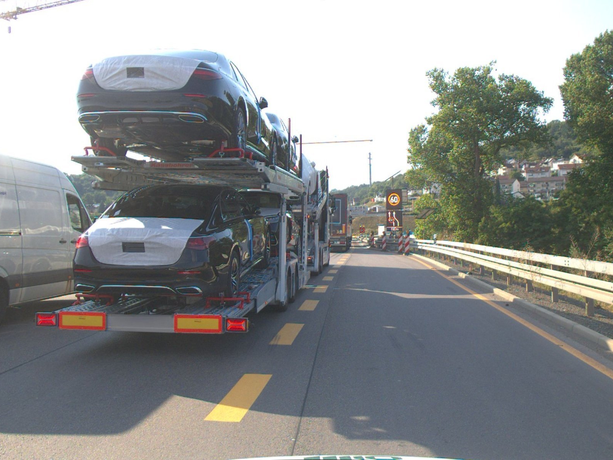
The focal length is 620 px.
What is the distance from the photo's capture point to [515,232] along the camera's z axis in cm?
7630

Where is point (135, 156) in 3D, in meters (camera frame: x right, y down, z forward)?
(-2.22, -0.90, 8.08)

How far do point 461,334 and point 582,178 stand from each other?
76.2 m

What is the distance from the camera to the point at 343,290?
15.1m

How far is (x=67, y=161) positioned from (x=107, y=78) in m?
1.48

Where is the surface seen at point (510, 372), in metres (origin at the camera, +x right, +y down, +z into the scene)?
(2.14, 1.43, 6.46)

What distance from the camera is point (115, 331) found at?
7.05 metres

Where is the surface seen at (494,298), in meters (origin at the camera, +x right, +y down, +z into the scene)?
(4.01, 1.40, 13.12)

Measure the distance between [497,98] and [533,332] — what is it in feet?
235

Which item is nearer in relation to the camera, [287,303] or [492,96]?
[287,303]

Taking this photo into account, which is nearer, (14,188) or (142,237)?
(142,237)

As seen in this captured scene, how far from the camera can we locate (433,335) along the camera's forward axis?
878 centimetres

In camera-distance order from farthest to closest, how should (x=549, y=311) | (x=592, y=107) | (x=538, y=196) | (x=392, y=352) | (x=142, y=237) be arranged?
1. (x=538, y=196)
2. (x=592, y=107)
3. (x=549, y=311)
4. (x=392, y=352)
5. (x=142, y=237)

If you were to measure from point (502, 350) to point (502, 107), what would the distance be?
74.6 metres

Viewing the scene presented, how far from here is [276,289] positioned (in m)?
10.4

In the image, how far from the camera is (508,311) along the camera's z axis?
11194 mm

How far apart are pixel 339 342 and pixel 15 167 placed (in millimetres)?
5847

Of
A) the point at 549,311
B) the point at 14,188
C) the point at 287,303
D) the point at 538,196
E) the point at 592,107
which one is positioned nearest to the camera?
the point at 14,188

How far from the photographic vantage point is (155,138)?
800 centimetres

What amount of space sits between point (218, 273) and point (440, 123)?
75.1 meters

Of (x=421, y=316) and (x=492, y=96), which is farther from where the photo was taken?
(x=492, y=96)

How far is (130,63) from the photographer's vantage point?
6.83 m

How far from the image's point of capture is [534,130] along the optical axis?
250ft
